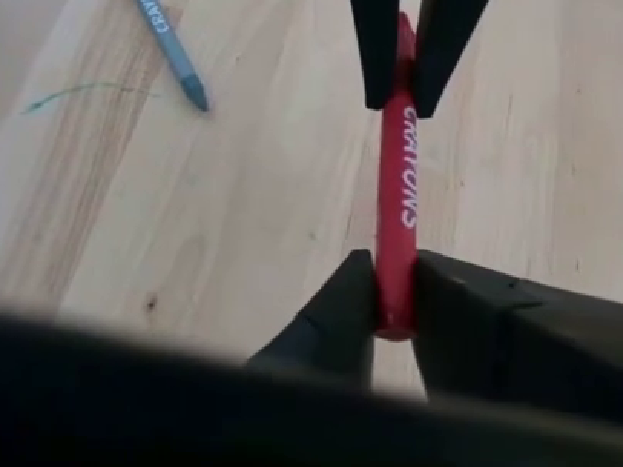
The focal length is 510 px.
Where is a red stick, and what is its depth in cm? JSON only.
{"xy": [398, 140], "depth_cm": 10.8}
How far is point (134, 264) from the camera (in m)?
0.185
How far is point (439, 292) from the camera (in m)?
0.086
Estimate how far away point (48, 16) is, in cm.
21.2
